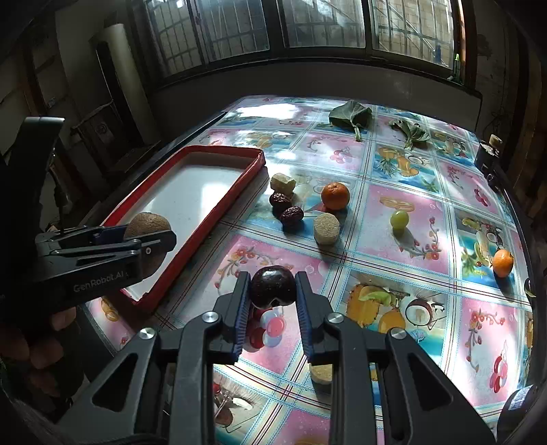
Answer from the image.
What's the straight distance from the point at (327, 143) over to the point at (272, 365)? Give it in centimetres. 37.8 cm
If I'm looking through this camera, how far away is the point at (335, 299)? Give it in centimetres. 18.7 cm
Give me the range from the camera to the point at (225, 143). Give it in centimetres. 45.0 cm
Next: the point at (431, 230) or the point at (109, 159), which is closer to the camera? the point at (431, 230)
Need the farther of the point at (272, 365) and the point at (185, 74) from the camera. the point at (185, 74)
